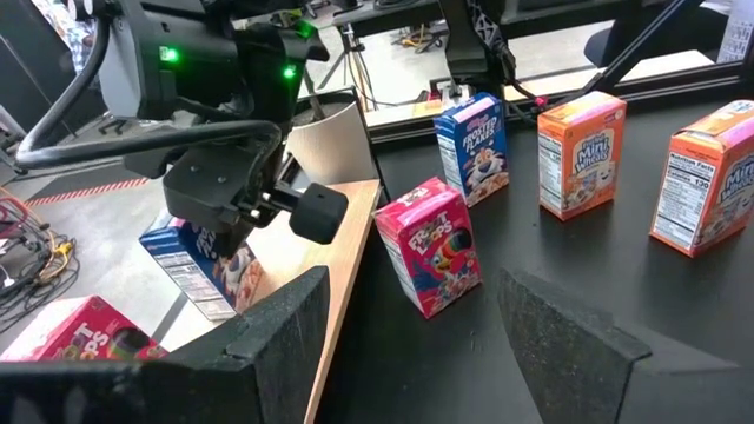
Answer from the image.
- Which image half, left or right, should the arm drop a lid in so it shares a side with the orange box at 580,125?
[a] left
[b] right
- [b]
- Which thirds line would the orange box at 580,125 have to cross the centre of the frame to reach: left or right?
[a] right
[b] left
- [b]
